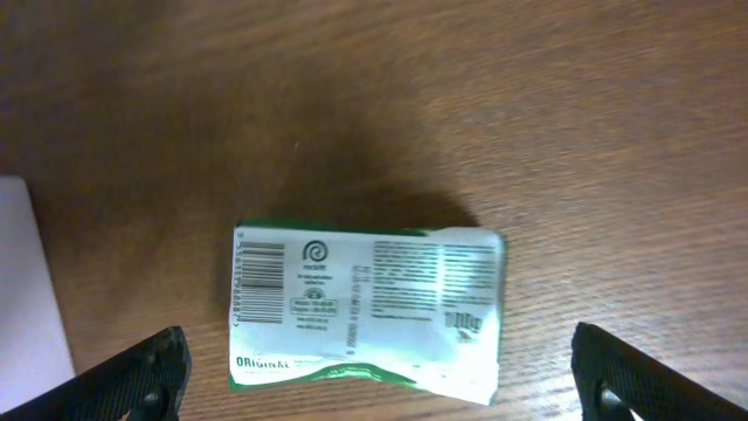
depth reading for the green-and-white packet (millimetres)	118
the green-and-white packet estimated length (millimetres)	84
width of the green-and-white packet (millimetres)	46
